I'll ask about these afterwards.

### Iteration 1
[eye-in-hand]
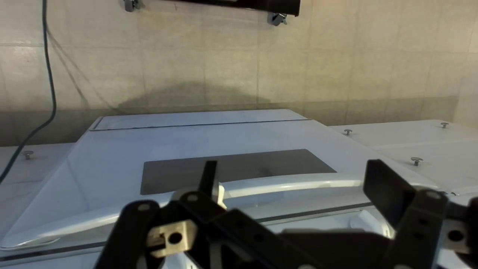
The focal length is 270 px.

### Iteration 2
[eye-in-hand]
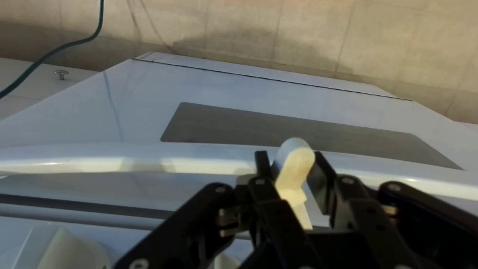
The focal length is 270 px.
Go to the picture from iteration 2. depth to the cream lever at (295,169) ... 15 centimeters.
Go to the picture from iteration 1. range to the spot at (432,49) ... 135 centimeters.
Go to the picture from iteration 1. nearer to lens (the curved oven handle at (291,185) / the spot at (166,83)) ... The curved oven handle at (291,185).
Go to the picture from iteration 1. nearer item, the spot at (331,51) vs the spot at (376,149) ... The spot at (376,149).
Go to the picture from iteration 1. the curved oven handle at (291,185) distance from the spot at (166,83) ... 81 centimeters.
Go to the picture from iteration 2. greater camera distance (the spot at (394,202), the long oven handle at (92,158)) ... The long oven handle at (92,158).
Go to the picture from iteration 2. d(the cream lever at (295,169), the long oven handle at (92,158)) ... 14 centimeters.
